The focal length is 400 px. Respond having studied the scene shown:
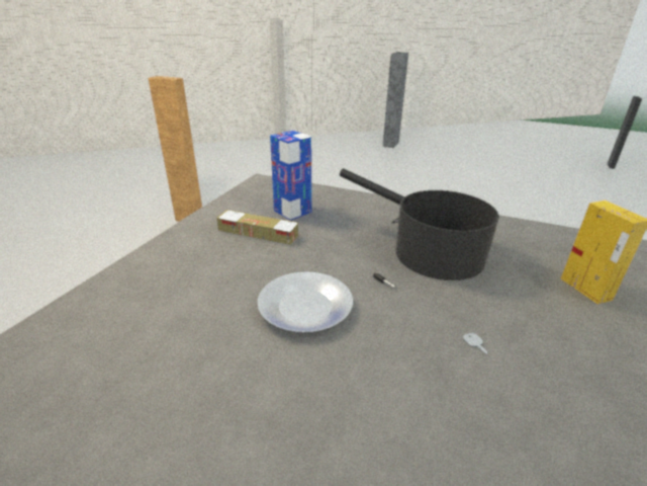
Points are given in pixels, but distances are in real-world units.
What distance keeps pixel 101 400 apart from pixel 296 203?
2.013 feet

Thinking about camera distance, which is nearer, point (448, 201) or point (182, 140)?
point (448, 201)

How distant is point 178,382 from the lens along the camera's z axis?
585 mm

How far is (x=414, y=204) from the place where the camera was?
3.030 feet

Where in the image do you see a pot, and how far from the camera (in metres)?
[438,244], 0.777 metres

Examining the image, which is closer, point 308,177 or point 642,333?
point 642,333

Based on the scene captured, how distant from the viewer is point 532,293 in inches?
30.77

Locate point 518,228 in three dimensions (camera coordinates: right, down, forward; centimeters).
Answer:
(49.1, -3.7, 101.4)

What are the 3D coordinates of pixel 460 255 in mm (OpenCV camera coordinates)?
(266, 25, 782)

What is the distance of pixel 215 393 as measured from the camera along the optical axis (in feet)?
1.867

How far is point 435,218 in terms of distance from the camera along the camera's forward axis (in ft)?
3.138

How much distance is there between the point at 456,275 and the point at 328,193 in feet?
1.643

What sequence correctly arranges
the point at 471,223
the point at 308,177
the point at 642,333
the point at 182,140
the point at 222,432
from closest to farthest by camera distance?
the point at 222,432, the point at 642,333, the point at 471,223, the point at 308,177, the point at 182,140

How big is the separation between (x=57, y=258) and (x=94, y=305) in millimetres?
1629

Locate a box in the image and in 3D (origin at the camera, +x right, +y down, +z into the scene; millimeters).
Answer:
(258, 227), at (-151, -36, 933)

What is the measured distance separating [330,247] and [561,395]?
0.517m

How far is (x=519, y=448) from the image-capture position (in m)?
0.504

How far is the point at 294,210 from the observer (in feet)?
3.370

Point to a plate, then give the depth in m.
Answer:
(304, 302), 0.741 m

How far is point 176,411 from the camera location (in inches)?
21.36
